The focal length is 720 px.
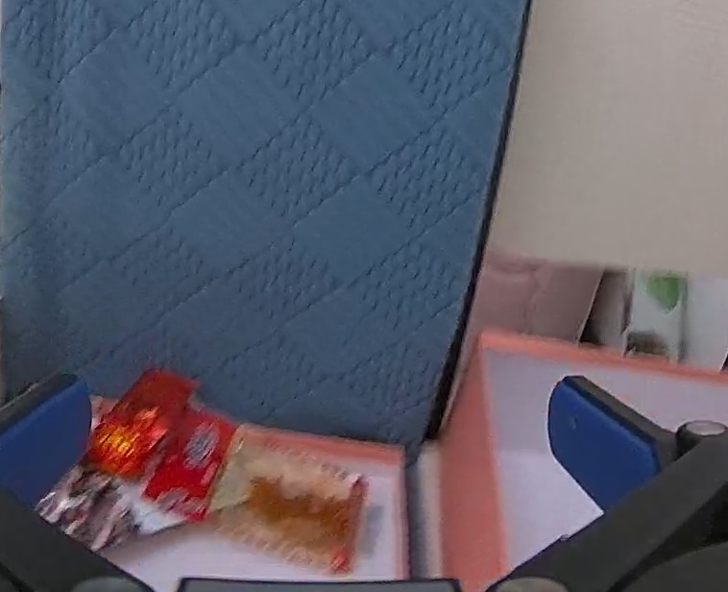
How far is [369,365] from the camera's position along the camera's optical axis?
567 mm

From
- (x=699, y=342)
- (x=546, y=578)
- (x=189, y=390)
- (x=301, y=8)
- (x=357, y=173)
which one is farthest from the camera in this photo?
(x=699, y=342)

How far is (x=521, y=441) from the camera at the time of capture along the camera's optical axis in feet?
2.016

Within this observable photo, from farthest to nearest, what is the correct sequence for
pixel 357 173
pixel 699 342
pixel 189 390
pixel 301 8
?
1. pixel 699 342
2. pixel 189 390
3. pixel 357 173
4. pixel 301 8

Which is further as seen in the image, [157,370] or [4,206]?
[157,370]

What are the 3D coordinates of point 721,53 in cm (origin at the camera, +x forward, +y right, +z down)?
(51.0, 29.1, -18.7)

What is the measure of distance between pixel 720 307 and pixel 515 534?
56.2 cm

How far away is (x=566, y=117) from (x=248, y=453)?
0.357 m

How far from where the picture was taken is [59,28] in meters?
0.420

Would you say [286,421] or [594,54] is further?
[286,421]

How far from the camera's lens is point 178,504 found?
508 mm

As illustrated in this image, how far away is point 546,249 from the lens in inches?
22.48

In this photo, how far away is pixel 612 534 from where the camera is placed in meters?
0.075

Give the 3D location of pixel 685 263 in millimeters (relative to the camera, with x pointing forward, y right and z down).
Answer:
(589, 279, -23)

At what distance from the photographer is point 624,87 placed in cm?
51.6

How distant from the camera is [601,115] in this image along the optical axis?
1.718ft

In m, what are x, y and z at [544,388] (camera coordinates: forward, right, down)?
(0.586, 0.148, 0.078)

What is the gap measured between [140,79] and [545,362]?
373mm

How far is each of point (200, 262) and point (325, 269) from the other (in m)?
0.091

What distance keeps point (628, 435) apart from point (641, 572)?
0.148ft

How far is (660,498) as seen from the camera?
0.269 ft

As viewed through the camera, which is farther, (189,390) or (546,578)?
(189,390)

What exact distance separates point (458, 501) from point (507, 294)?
66.9cm
